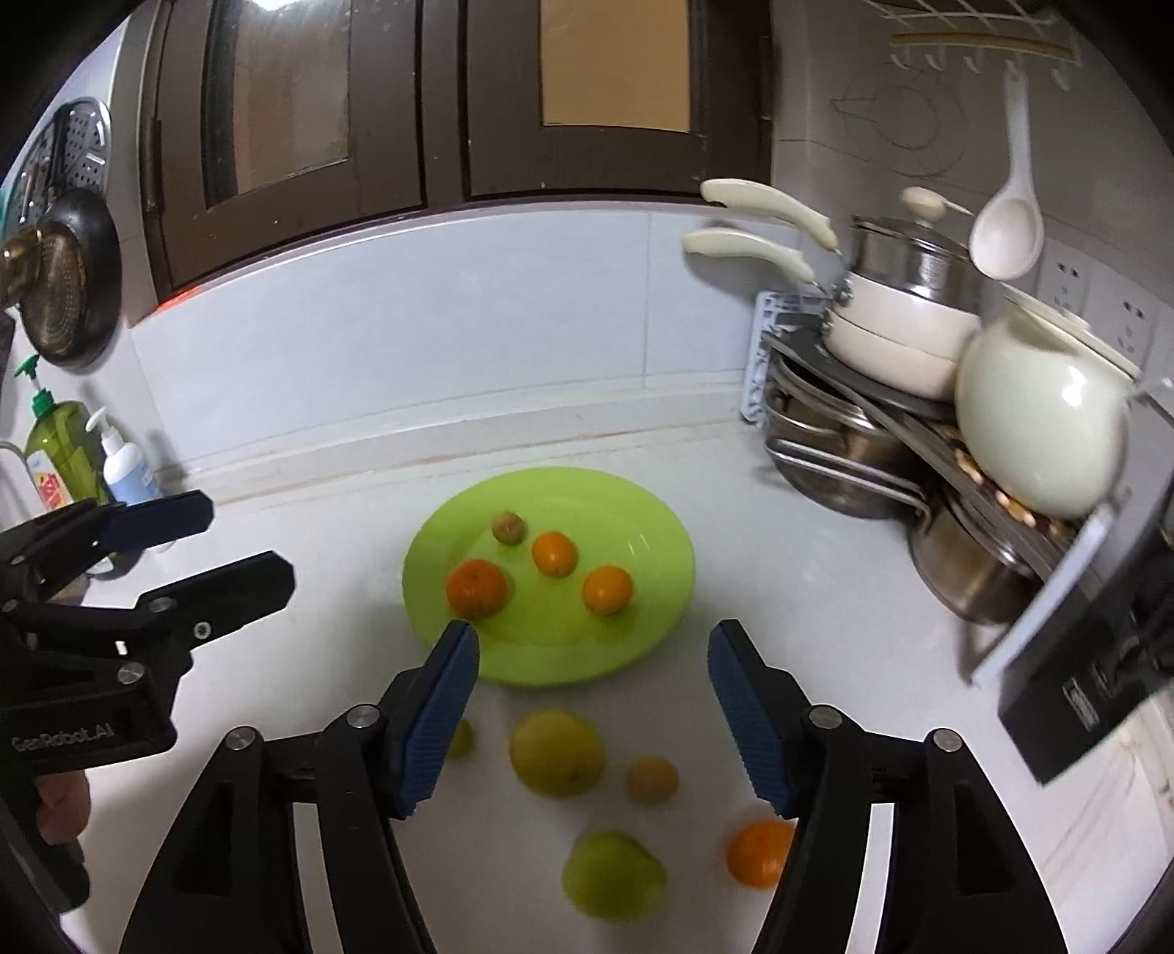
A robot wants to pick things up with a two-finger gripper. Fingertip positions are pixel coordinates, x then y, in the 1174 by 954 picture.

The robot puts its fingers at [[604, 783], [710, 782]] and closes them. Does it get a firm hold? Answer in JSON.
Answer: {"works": false, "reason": "blocked"}

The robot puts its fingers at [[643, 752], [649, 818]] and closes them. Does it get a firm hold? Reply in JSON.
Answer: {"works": true}

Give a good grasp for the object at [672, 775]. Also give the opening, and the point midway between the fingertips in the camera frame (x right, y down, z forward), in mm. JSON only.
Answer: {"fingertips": [[646, 840], [655, 731]], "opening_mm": 69, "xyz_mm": [32, 158, 218]}

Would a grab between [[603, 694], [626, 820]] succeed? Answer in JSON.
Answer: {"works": false, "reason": "slips"}

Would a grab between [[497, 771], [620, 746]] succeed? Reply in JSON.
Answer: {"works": true}

